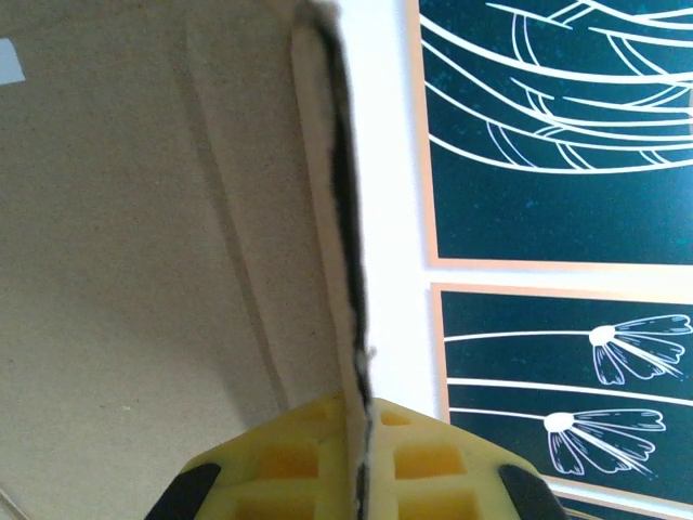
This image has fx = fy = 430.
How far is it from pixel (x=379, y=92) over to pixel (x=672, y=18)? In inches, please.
About 8.5 inches, straight-line.
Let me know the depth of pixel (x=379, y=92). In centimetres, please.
I'd say 38.4 centimetres.
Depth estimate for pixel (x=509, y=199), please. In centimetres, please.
Somewhere near 40.0 centimetres.
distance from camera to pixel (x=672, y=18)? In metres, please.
Pixel (x=672, y=18) sits about 0.295 metres away.
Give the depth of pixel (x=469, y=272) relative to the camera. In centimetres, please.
About 45.6 centimetres.
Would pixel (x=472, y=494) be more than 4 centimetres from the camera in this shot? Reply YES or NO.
YES
